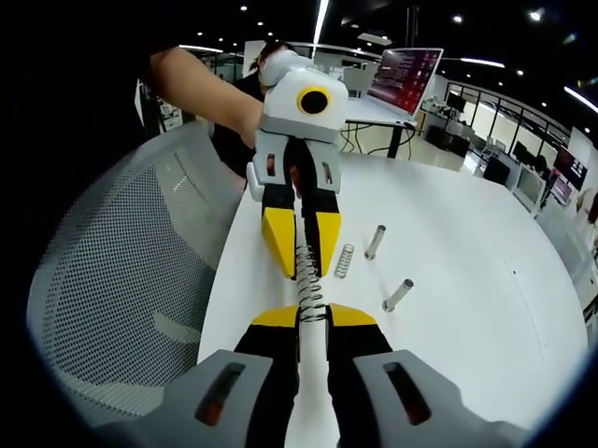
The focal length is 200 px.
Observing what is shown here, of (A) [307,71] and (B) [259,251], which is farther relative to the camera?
(B) [259,251]

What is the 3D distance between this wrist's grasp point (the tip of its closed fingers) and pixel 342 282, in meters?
0.125

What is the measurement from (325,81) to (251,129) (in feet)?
0.372

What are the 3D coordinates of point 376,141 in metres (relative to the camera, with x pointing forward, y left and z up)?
(3.252, -1.246, 1.436)

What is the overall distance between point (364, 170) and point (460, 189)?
34.4 cm

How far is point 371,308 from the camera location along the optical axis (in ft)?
0.702

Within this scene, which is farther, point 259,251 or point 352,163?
point 352,163

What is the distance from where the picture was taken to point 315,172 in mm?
168

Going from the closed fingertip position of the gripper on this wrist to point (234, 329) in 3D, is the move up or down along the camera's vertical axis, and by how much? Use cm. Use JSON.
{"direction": "down", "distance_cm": 5.7}

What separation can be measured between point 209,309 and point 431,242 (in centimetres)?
36.2

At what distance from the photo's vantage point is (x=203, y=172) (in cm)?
28.4

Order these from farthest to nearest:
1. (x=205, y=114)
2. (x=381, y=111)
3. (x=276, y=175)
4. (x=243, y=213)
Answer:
(x=381, y=111) → (x=243, y=213) → (x=205, y=114) → (x=276, y=175)

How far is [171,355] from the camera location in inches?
5.67

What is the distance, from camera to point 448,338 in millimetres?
171

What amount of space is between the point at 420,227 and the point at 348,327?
328 millimetres

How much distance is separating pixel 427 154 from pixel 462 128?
1920 millimetres

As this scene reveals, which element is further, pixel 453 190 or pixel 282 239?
pixel 453 190

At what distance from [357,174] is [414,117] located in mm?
220

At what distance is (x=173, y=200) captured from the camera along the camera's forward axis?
222 millimetres

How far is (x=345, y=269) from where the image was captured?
0.252 metres

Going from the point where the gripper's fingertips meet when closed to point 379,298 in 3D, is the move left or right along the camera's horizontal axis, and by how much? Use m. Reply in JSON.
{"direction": "right", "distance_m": 0.087}

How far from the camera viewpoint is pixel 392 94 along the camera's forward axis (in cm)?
48.4

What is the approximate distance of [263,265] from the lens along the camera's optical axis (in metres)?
0.253

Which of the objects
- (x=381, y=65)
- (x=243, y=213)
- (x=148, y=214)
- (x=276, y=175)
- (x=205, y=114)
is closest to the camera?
(x=276, y=175)

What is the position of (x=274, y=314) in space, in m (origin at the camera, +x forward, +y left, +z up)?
(0.097, 0.018, -0.050)

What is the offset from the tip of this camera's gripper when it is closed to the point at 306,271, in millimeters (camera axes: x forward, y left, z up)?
(2, 4, 28)

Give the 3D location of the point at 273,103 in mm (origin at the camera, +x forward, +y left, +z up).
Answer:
(143, 28, 98)
